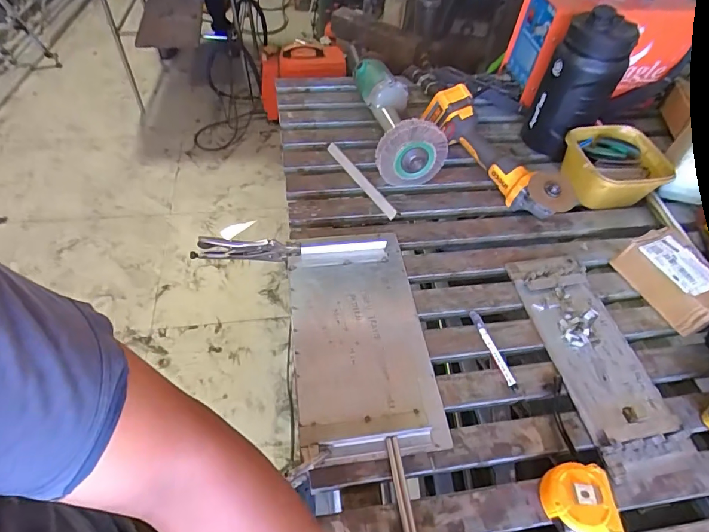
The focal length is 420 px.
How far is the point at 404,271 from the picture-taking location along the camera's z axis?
2.371 ft

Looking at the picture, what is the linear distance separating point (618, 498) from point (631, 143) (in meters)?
0.662

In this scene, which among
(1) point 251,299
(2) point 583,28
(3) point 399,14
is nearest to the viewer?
(2) point 583,28

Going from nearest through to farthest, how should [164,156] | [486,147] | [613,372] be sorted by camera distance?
[613,372]
[486,147]
[164,156]

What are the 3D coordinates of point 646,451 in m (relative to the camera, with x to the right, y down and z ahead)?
(0.391, 0.248, 0.562)

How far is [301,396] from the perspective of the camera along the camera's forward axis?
581 mm

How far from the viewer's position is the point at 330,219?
803 millimetres

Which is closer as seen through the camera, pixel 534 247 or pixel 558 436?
pixel 558 436

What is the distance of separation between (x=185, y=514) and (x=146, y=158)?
2276mm

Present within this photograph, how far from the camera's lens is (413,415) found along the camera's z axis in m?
0.577

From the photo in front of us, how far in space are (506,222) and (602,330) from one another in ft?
0.823

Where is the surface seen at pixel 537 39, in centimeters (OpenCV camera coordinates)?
(40.0, -49.4, 91.5)

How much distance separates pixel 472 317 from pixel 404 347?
0.417ft

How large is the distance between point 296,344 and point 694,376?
24.08 inches

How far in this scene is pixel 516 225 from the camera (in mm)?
788

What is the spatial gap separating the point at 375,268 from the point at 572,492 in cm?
41.4

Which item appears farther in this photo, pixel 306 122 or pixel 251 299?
pixel 251 299

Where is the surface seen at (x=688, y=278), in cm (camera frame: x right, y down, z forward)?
(52.1, 2.0, 65.5)

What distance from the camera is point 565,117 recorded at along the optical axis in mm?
834

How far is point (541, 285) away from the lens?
708 millimetres

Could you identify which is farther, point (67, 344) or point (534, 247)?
point (534, 247)

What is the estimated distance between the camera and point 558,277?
714mm

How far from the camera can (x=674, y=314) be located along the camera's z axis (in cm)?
67.3
